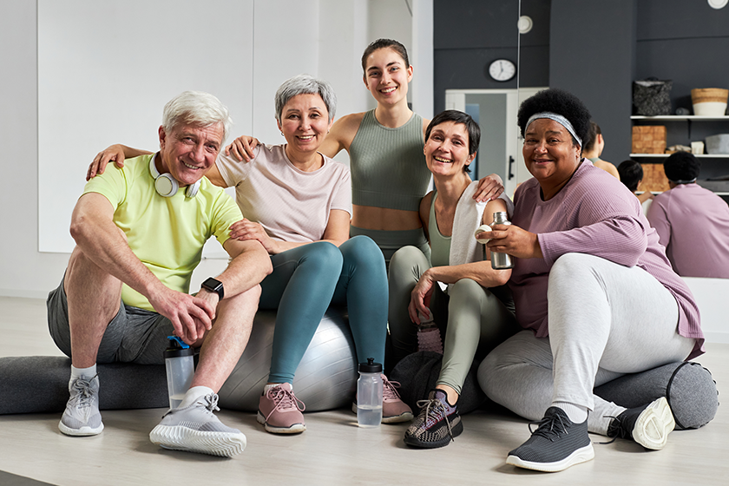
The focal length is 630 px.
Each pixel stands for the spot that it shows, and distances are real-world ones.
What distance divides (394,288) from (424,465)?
73 cm

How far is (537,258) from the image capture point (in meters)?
1.91

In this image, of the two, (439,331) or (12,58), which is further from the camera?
(12,58)

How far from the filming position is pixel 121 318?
1758 millimetres

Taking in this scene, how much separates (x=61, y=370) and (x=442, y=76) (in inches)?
134

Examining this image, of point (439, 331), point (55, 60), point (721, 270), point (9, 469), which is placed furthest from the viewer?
point (55, 60)

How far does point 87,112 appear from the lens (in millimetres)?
5430

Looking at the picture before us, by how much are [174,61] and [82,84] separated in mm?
799

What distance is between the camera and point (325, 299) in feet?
6.12

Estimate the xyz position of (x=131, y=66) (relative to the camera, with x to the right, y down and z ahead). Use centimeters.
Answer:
(-206, -156, 554)

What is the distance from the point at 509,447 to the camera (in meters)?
1.69

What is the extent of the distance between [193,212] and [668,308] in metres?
1.38

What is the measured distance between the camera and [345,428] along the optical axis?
1.85 metres

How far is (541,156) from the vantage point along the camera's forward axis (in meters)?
1.92

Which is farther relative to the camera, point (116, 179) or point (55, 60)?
point (55, 60)

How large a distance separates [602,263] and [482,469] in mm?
620

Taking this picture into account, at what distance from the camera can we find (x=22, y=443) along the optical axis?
1642 millimetres

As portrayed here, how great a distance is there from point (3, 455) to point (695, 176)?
408cm

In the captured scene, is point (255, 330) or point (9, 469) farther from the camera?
point (255, 330)

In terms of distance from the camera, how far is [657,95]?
14.6 feet

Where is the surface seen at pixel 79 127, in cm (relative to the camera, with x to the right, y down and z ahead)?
(-247, -100, 542)

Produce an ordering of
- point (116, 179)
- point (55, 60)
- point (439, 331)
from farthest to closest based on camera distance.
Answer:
point (55, 60)
point (439, 331)
point (116, 179)

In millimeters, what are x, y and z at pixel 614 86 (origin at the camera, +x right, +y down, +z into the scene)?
(1845, -1155, 4609)
